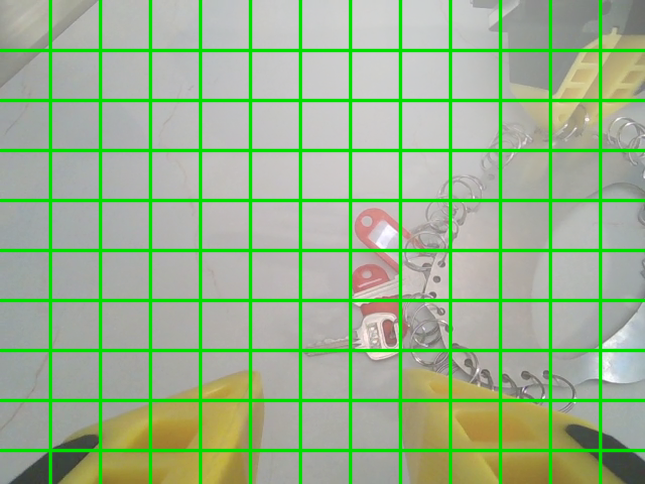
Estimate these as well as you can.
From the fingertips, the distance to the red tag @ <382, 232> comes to 0.15 meters.
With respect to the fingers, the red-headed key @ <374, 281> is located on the right.
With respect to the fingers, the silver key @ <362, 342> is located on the right.
